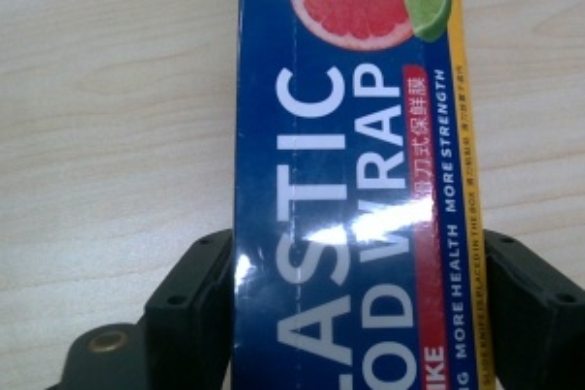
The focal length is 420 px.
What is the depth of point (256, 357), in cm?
7.6
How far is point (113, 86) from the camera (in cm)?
13.3
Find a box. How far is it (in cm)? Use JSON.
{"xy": [365, 365], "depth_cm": 7.6}
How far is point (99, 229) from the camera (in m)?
0.13
